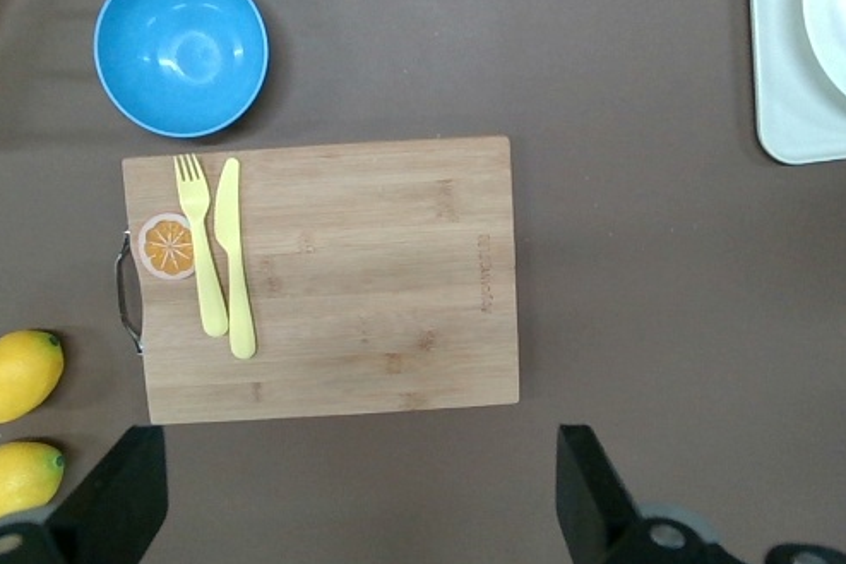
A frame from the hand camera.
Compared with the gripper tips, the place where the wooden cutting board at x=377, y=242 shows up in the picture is higher.
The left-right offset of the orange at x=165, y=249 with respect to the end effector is 19.5 centimeters to the left.
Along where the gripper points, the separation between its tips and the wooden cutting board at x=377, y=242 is 40.6 centimeters.
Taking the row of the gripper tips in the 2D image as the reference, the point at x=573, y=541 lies below it.
